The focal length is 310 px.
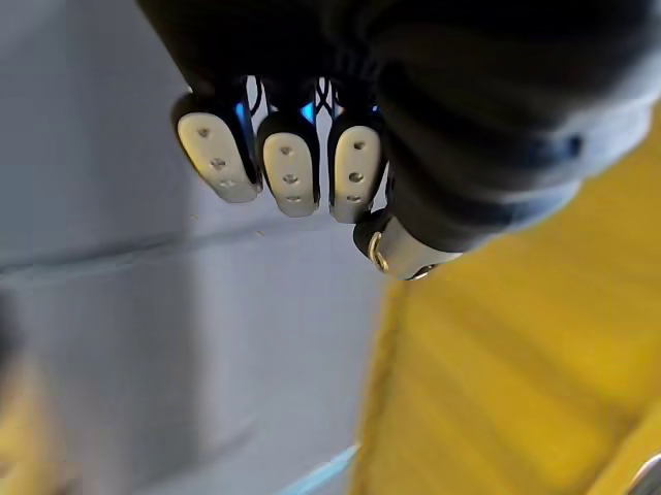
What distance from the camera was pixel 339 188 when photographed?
88 millimetres

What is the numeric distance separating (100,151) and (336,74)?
524mm

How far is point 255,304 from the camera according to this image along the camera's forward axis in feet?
2.368

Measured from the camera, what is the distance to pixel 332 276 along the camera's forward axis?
84.3 centimetres

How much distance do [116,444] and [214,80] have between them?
0.816m

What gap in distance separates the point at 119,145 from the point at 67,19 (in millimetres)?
154

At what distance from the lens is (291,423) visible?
0.943 meters

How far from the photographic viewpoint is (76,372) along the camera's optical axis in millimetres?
537

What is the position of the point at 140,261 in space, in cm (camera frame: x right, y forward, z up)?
(-34.1, 53.7, -0.9)

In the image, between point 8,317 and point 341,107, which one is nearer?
point 341,107

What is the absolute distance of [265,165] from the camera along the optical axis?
9.1 cm

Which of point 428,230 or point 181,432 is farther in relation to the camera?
point 181,432

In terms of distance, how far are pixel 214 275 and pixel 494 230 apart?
63.4cm

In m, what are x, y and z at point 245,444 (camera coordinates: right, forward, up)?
(-0.258, 0.855, -0.517)

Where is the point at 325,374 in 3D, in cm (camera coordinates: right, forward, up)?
(-4.3, 97.0, -36.9)

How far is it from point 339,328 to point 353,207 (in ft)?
2.870

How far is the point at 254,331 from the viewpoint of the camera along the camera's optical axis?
74.7cm

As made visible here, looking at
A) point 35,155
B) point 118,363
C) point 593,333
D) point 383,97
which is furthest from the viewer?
point 118,363

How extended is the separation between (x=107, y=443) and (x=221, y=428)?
0.797 feet

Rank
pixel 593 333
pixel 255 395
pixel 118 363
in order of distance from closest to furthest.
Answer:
pixel 593 333, pixel 118 363, pixel 255 395

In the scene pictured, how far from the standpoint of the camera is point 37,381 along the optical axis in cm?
50.2

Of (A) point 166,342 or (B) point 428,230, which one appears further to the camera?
(A) point 166,342

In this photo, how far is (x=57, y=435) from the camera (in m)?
0.550
